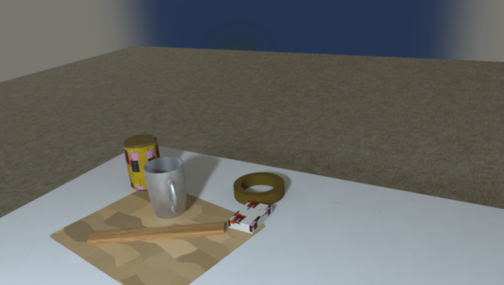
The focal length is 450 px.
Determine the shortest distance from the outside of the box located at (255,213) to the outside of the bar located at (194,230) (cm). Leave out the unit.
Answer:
0.8
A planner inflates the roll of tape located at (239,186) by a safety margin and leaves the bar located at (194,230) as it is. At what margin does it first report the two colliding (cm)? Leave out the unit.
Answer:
8.2
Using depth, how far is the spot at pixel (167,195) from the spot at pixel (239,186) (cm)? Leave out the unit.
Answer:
15.7
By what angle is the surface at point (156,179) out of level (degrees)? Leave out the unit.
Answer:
90
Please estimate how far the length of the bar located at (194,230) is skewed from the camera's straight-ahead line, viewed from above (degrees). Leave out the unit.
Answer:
90
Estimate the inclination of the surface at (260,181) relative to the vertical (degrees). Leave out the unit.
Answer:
0
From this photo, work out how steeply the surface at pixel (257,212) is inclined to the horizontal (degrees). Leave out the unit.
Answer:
0
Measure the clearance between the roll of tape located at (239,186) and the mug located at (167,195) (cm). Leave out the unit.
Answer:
9.8
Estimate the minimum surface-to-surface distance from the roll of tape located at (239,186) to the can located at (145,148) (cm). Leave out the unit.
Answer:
17.6
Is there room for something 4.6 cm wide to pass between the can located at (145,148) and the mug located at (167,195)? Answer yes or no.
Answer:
Yes
